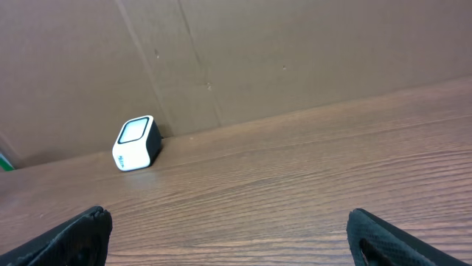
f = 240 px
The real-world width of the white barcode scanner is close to 0.12 m.
